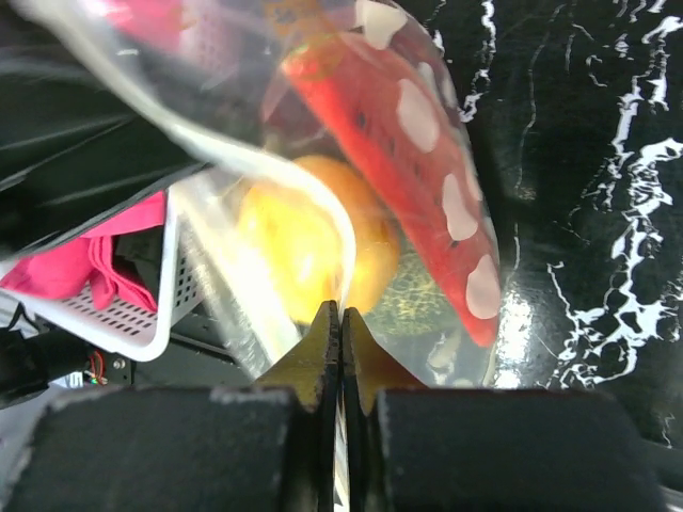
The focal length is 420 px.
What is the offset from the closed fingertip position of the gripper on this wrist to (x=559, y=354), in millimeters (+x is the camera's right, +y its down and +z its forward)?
(168, 54, 173)

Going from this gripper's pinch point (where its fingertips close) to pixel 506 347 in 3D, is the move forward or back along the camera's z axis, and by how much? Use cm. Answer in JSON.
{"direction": "forward", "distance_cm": 18.9}

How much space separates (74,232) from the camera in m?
0.121

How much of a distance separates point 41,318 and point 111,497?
701mm

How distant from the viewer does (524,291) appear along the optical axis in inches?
12.82

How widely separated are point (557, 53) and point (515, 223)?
12.2 cm

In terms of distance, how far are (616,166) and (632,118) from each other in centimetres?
3.2

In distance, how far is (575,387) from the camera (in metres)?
0.321

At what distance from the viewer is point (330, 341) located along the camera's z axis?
105 millimetres

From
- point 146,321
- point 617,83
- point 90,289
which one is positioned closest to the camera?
point 617,83

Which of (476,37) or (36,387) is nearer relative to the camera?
(476,37)

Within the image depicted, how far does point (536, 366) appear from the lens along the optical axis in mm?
331

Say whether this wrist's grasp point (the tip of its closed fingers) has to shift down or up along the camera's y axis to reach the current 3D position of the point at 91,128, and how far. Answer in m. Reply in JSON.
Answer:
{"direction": "up", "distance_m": 0.052}

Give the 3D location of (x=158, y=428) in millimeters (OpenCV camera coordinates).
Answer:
(-15, 13, 32)

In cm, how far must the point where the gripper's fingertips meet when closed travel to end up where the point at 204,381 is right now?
39.3

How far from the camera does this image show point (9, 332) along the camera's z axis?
479mm

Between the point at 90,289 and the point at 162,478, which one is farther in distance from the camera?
the point at 90,289

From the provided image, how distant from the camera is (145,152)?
0.375 feet

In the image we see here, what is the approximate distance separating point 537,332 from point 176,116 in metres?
0.306

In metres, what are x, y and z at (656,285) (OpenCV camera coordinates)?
(0.217, 0.017, 0.288)

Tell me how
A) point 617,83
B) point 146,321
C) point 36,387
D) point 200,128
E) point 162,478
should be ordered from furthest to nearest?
point 36,387, point 146,321, point 617,83, point 200,128, point 162,478

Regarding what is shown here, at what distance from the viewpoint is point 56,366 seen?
51.2cm

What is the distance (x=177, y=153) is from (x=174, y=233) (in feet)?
0.745

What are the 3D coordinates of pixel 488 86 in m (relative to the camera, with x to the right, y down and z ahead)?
(0.107, -0.131, 0.313)

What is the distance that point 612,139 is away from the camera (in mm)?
285

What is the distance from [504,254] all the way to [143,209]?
0.931 ft

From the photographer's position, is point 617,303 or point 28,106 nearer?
point 28,106
